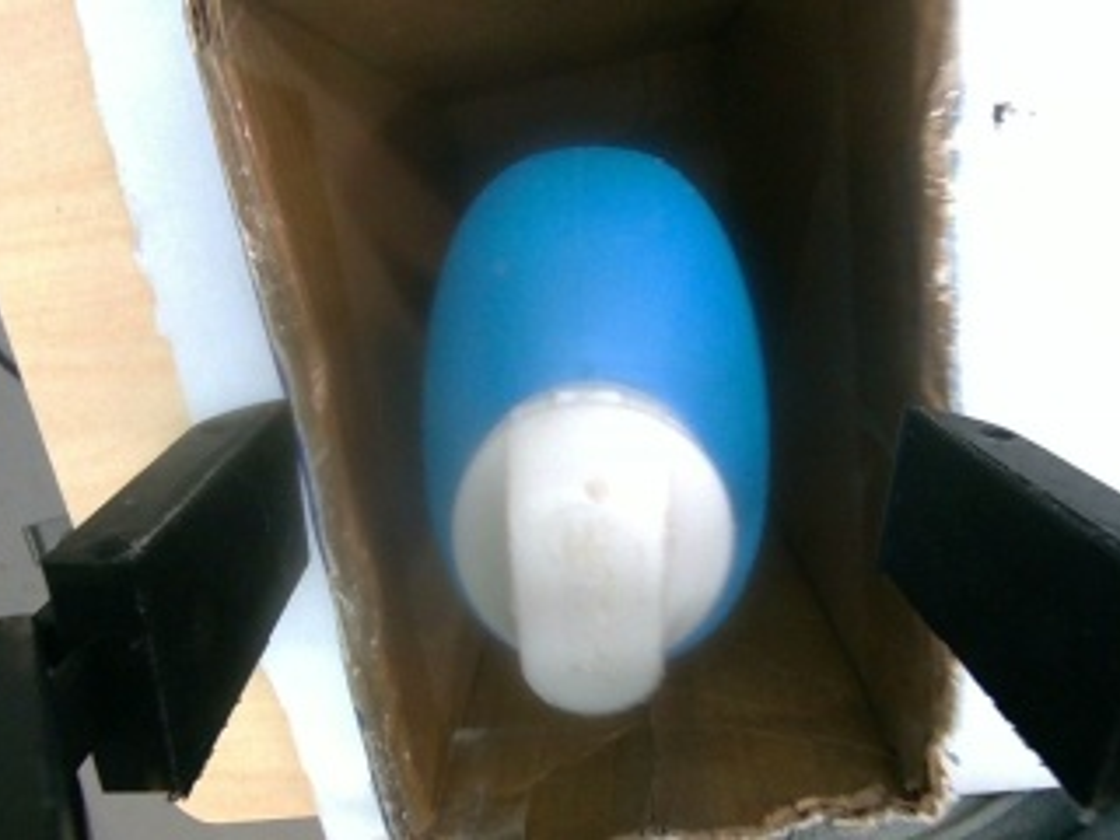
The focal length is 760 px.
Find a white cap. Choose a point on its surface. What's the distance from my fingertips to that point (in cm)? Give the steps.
Where the fingertips would meet: pixel (583, 471), depth ~ 11.4 cm
White cap: pixel (593, 523), depth ~ 7.9 cm
Forward = object depth - fingertip depth = 7.9 - 11.4 = -3.5 cm
Right of the fingertips ~ -0.2 cm
Down from the fingertips ~ 0.3 cm
Total distance = sqrt(forward**2 + right**2 + down**2) = sqrt((-3.5)**2 + (-0.2)**2 + 0.3**2) = 3.5 cm
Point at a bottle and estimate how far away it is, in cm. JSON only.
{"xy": [596, 411], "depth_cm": 8.6}
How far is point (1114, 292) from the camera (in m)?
0.250
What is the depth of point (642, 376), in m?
0.097
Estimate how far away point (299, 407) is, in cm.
11.9
